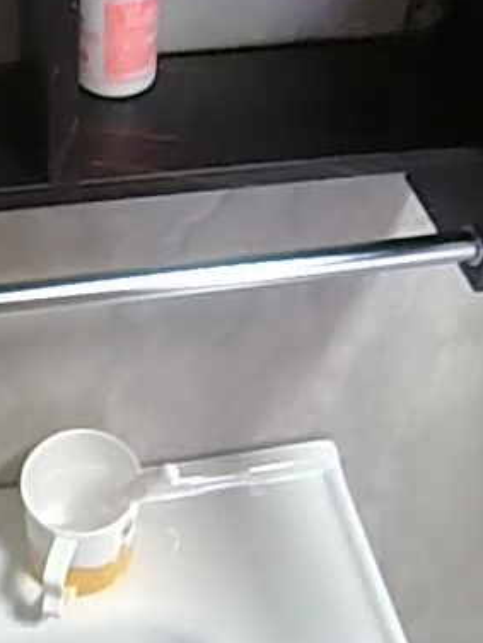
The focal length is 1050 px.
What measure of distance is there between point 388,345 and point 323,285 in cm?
10.2

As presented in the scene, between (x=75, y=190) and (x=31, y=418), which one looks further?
(x=31, y=418)

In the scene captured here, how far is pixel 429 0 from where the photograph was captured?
611 mm

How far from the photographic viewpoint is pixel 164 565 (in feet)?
2.731

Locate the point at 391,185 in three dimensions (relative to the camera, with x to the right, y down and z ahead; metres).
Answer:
(0.105, -0.097, 0.744)

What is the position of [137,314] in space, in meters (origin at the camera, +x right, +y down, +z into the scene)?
(-0.075, -0.006, 0.755)

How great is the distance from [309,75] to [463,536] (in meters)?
0.631

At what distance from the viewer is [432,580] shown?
1.153 metres

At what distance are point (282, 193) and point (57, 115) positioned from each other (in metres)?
0.247

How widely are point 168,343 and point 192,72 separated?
0.229 meters

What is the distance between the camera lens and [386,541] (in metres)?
1.070

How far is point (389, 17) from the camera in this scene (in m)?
0.614

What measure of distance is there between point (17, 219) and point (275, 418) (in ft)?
1.014

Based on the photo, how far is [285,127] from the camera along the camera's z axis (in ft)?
2.168

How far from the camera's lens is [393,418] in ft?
3.087

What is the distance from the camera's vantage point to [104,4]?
0.512 metres

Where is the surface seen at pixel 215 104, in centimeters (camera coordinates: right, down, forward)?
(-1.6, -13.4, 64.0)

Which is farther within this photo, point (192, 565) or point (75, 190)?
point (192, 565)

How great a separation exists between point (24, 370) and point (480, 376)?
39.8cm

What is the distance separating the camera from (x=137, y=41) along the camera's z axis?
0.533m
